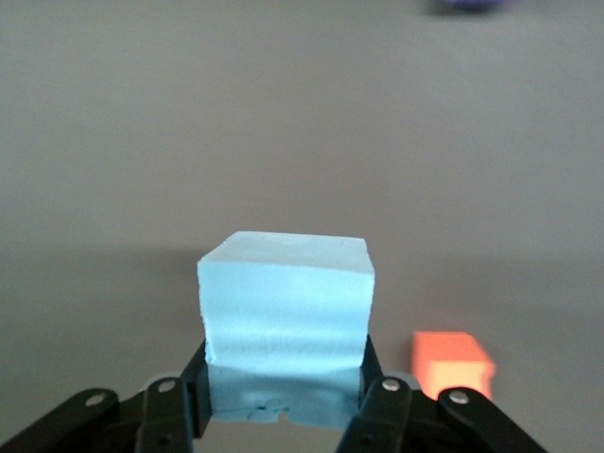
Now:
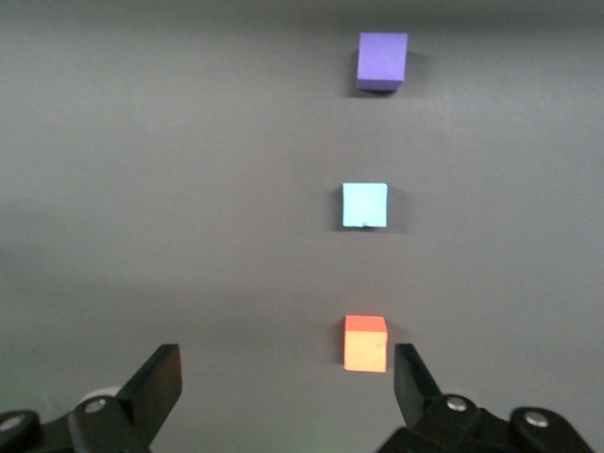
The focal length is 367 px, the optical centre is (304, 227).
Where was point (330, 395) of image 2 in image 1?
hidden
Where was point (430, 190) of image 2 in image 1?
[544, 156]
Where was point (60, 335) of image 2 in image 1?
[16, 374]
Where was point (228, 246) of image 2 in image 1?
hidden
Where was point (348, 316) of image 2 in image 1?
[421, 334]
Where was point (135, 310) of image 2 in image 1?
[121, 336]
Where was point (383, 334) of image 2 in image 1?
[485, 364]
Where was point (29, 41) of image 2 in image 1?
out of view
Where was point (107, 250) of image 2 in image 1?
[74, 256]
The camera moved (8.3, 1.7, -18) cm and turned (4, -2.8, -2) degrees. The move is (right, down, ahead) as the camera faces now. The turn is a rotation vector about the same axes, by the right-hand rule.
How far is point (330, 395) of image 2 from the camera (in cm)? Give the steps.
Match in image 1: hidden, so can't triangulate
Depth: about 61.5 cm
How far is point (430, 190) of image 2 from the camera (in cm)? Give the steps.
Match in image 1: (544, 156)
Lens distortion: small
Without the rotation = (544, 156) rotated by (-4, 2.8, 2) degrees = (570, 189)
Disparity in x = 570 - 430 = 140 px
Pixels from centre = 570 - 304 = 266 px
Depth = (focal length * move right - pixels from centre * move ahead) / disparity = (367 * 8.3 - 266 * (-18)) / 140 = (3046.1 - (-4788)) / 140 = 7834.1 / 140 = 56.0 cm
